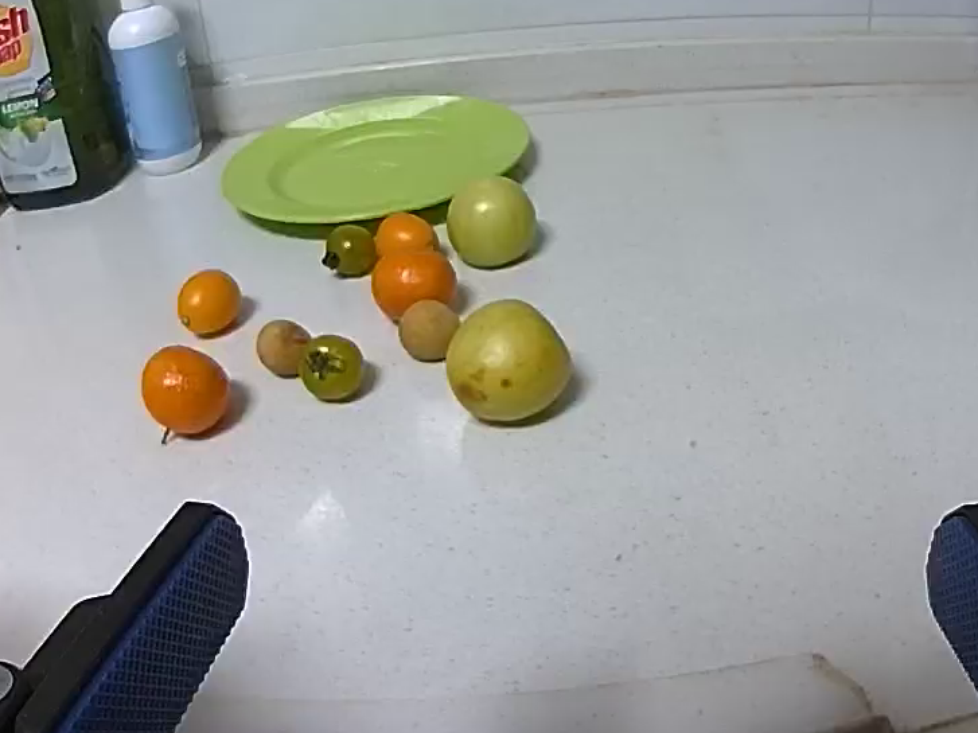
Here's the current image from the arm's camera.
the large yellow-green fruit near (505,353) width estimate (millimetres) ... 48
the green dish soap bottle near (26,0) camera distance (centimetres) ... 49
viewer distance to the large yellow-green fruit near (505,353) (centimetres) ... 32
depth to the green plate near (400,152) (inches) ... 24
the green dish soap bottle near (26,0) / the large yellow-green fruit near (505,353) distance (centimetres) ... 48
